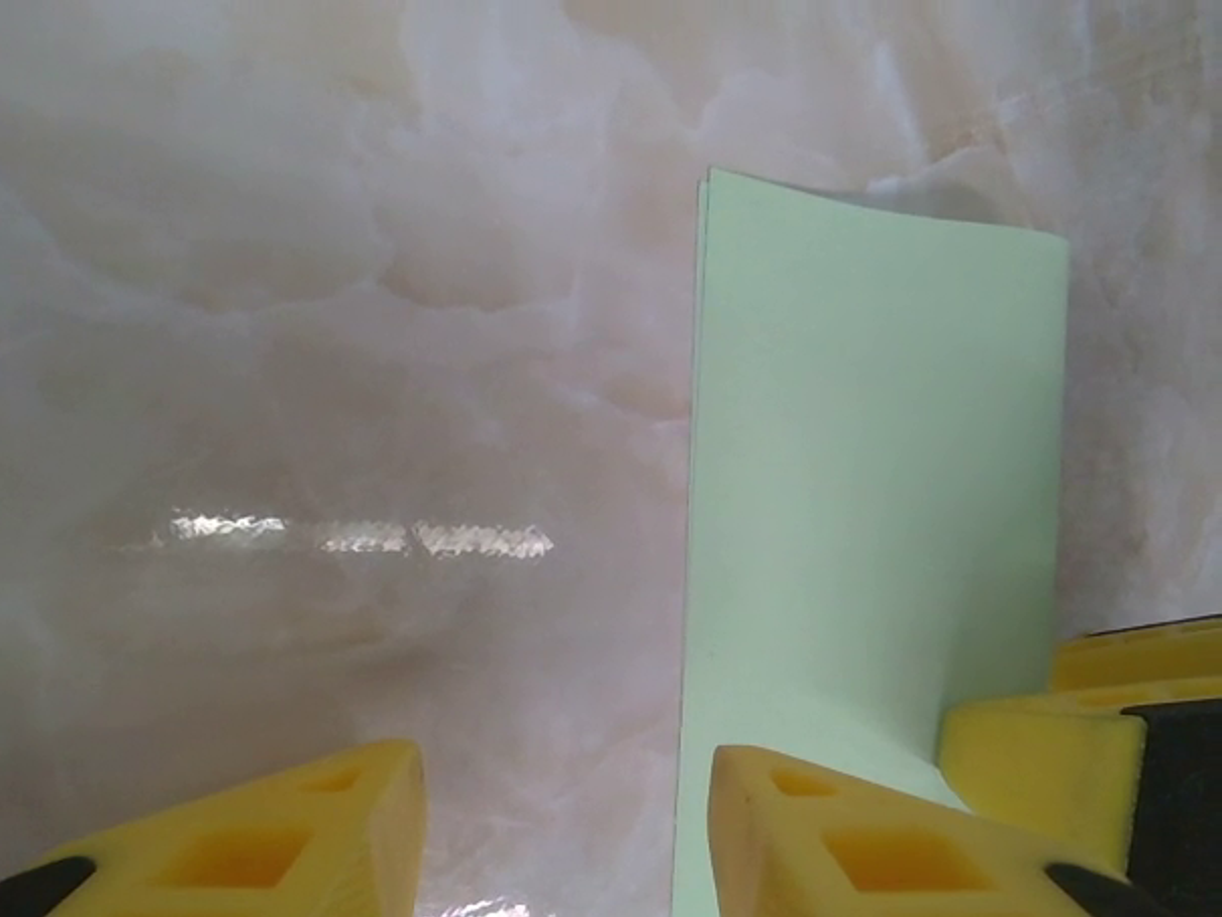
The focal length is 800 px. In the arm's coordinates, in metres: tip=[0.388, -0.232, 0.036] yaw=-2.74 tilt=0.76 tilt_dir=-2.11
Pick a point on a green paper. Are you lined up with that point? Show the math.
Green paper: pixel (883, 348)
Going straight down, the gripper lands at: (480, 734)
Offset right in the image: about 0.090 m
Offset up in the image: about 0.061 m
Image right, in the arm's axes = (cos(yaw), sin(yaw)) = (cos(-2.74), sin(-2.74)) = (-0.920, -0.391)
Image up, in the arm's axes = (-sin(yaw), cos(yaw)) = (0.391, -0.920)
Move = offset right * image right + offset up * image up = 0.090 * (-0.920, -0.391) + 0.061 * (0.391, -0.920) = (-0.059, -0.091) m
Target = tip + move = (0.388, -0.232) + (-0.059, -0.091) = (0.329, -0.323) m
Distance to move = sqrt((-0.059)^2 + (-0.091)^2) = 0.108 m
Lined up (within 0.02 m)? 0.108 >= 0.02, so no
